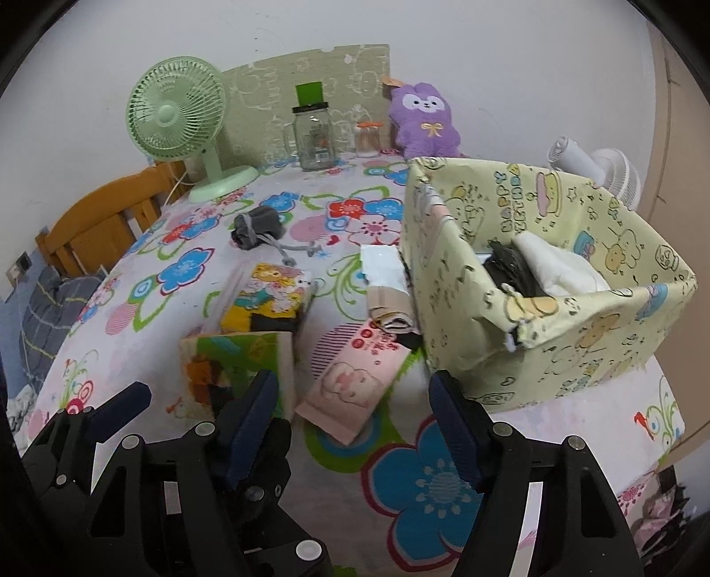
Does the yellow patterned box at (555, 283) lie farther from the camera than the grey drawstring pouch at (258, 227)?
no
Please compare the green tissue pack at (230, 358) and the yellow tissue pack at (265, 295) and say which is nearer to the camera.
The green tissue pack.
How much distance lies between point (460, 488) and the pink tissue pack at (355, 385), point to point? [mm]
Around 87 millimeters, point to point.
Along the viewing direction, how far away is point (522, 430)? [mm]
It's about 128 millimeters away.
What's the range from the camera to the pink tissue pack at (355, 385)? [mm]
It's roughly 157 millimeters from the lens.
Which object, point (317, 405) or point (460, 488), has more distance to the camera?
I'd go with point (317, 405).
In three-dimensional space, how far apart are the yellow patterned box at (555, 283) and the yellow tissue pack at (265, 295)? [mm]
I get 212 millimeters.
